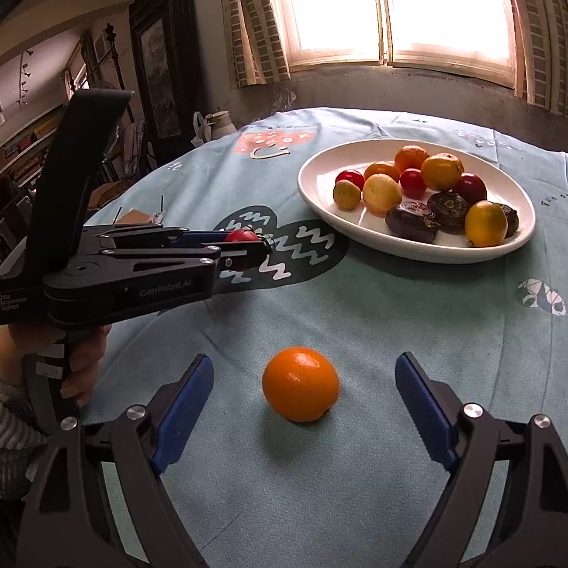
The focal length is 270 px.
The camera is fourteen centimetres above the table.
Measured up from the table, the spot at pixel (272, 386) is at two centimetres.
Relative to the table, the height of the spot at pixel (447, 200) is three centimetres.
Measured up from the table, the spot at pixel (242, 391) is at zero centimetres.
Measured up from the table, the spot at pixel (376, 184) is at four centimetres.
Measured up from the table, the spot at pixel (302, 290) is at zero centimetres.
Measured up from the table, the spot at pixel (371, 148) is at three centimetres.
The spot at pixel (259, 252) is three centimetres above the table.
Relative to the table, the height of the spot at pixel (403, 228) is two centimetres.
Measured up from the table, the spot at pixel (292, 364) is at three centimetres.
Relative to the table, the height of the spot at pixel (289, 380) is three centimetres.
